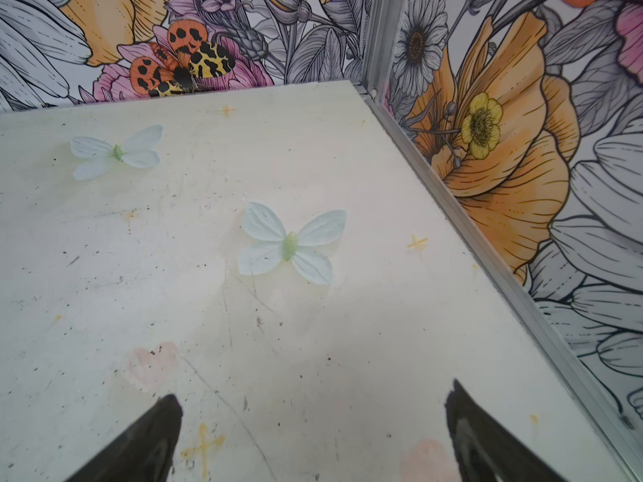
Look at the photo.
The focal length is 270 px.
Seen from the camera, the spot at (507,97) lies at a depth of 11.1 in.
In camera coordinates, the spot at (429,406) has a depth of 7.1 in.
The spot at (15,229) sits 9.6 in from the camera.
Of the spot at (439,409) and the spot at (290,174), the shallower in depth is the spot at (439,409).
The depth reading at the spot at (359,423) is 6.8 in.
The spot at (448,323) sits 8.5 in from the camera.
